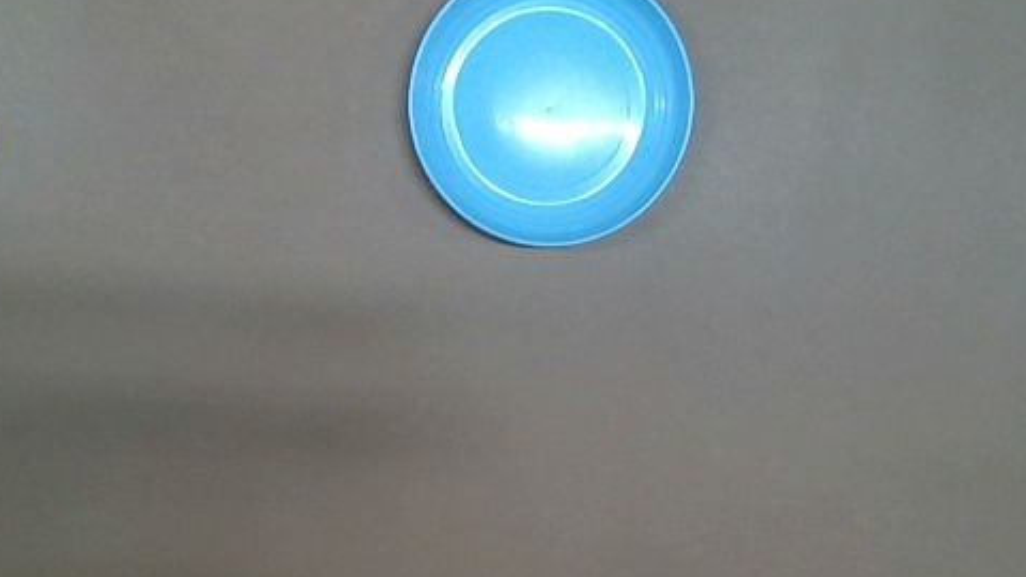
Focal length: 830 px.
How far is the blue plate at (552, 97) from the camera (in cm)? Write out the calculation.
True size: about 19.7 cm
Opposite edges: (409, 101), (693, 101)
Size in the image = 693 - 409 = 284 px
Depth = focal length * true size / size in the image = 830 * 19.7 / 284 = 57.6 cm
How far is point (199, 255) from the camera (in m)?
0.606
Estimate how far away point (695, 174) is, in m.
0.599
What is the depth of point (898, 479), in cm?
62.9
